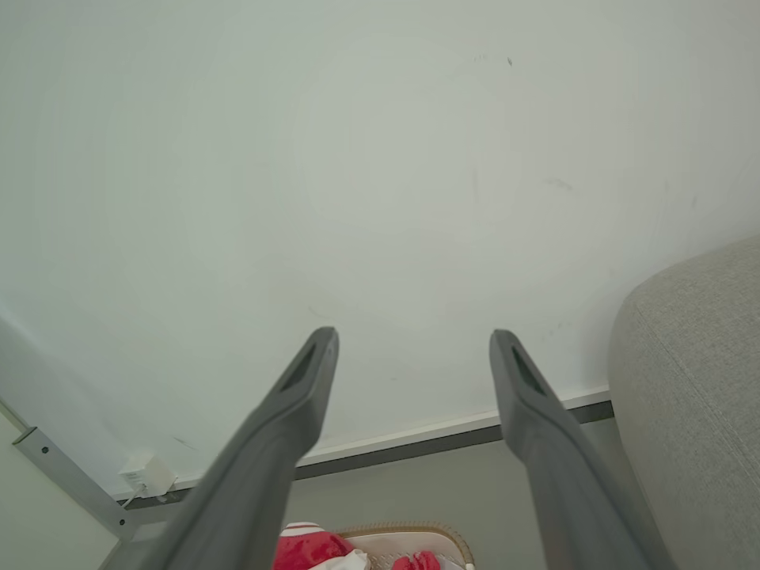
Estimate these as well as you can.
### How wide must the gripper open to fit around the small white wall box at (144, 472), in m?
Approx. 0.112 m

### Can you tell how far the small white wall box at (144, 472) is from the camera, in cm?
Approx. 87.3 cm

